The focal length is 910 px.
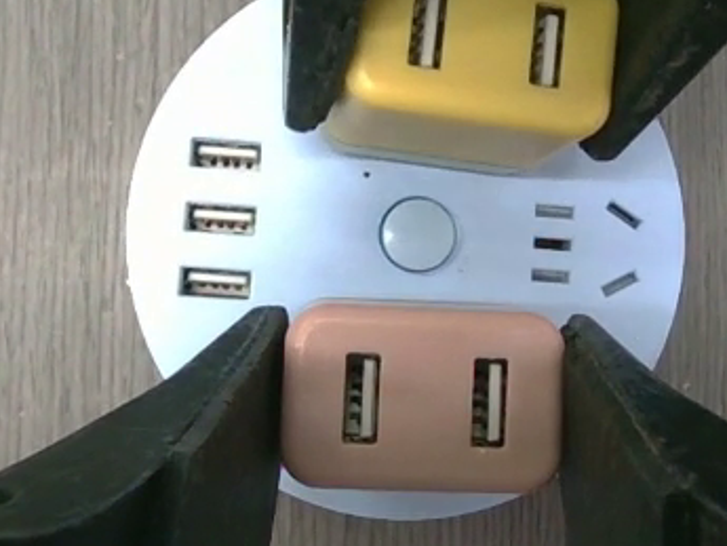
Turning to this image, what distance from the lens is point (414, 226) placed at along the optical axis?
6.73 inches

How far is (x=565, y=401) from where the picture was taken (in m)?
0.129

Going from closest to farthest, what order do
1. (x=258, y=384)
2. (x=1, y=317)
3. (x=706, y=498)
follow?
(x=706, y=498)
(x=258, y=384)
(x=1, y=317)

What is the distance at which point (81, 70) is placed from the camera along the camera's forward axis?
19.7 cm

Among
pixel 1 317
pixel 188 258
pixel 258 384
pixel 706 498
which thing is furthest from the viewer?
pixel 1 317

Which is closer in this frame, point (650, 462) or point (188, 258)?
point (650, 462)

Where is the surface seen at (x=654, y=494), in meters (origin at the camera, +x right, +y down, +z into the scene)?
(0.025, 0.019, 0.078)

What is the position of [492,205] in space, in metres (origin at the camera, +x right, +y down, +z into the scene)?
(0.025, -0.013, 0.173)

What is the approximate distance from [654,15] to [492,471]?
0.067 meters

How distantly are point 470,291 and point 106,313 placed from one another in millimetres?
79

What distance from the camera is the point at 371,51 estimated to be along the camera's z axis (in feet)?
0.420

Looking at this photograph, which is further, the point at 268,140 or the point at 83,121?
the point at 83,121

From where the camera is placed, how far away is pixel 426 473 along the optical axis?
12.9 centimetres

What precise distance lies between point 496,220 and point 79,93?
94mm

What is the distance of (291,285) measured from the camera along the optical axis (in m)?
0.171

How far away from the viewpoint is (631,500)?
0.288ft

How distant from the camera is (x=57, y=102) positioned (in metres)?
0.197

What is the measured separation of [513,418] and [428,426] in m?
0.012

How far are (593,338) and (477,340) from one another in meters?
0.016

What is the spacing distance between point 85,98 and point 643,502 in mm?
154

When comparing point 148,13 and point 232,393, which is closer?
point 232,393

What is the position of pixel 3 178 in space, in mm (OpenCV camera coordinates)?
(-75, -20, 196)

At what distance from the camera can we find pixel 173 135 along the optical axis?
0.170 metres
